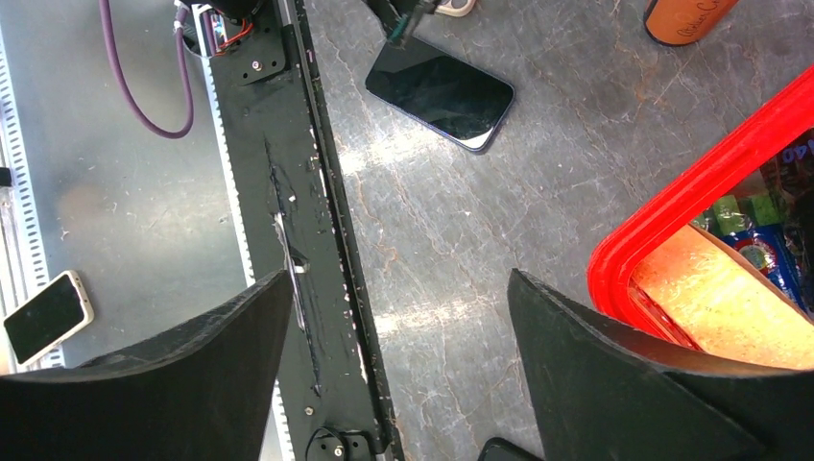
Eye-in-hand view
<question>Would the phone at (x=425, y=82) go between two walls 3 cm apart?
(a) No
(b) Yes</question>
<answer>a</answer>
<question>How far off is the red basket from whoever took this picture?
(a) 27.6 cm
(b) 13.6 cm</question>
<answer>b</answer>
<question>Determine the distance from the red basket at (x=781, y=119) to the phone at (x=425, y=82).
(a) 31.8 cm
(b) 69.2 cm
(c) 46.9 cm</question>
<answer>a</answer>
